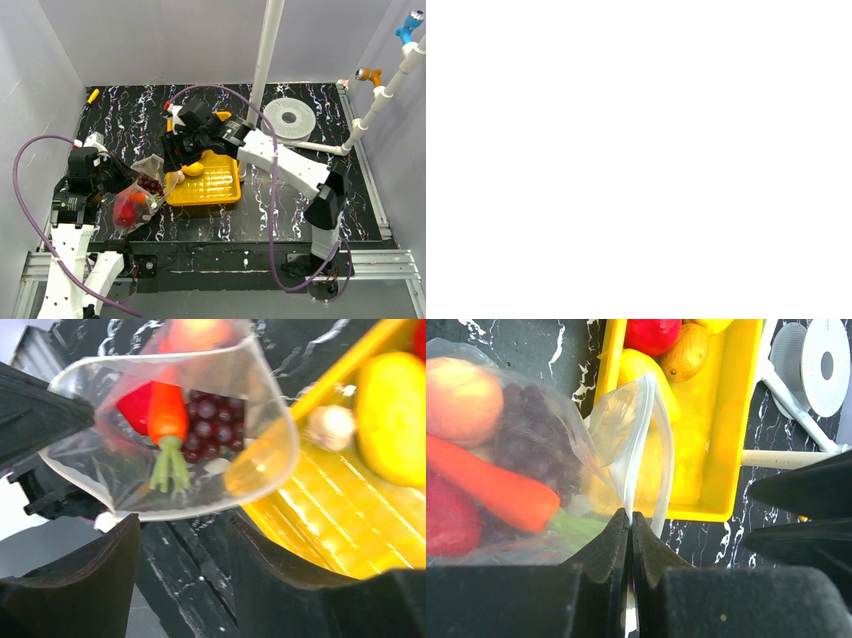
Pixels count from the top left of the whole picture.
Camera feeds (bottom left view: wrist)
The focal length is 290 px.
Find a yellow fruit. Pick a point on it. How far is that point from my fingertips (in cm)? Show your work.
Where the fingertips would meet: pixel (171, 515), depth ≈ 14.9 cm
Yellow fruit: pixel (399, 419), depth ≈ 23.9 cm
Ahead = object depth − fingertip depth = 23.9 − 14.9 = 9.0 cm
Right of the fingertips ≈ 18.7 cm
Down from the fingertips ≈ -7.0 cm
Distance = √(ahead² + right² + down²) = √(9.0² + 18.7² + (-7.0)²) = 21.9 cm
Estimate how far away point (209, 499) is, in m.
0.24
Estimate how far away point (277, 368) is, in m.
0.33
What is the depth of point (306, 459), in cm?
32.8
